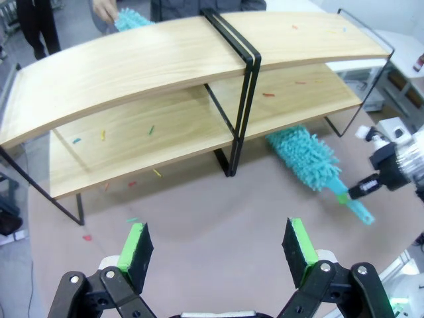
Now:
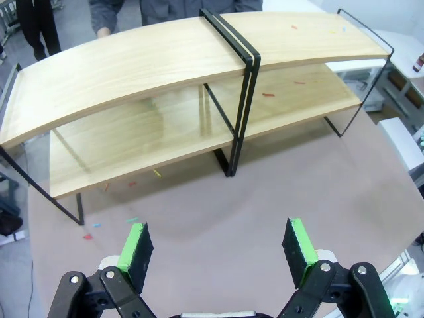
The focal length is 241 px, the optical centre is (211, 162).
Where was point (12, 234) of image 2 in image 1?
[12, 234]
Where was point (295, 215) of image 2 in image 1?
[295, 215]
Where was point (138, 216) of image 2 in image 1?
[138, 217]
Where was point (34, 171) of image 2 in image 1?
[34, 171]
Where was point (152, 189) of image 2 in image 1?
[152, 189]
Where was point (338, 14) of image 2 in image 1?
[338, 14]
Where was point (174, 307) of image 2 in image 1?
[174, 307]
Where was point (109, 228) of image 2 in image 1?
[109, 228]
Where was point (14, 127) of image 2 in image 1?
[13, 127]
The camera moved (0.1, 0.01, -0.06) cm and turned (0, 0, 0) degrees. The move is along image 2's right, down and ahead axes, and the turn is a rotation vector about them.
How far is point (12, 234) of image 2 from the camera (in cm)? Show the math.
Same point in image 1: (12, 234)
Lens distortion: too large to triangulate
Depth by eye: about 120.3 cm
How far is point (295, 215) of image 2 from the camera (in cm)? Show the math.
Same point in image 1: (295, 215)
Lens distortion: too large to triangulate
Depth by eye: about 57.7 cm
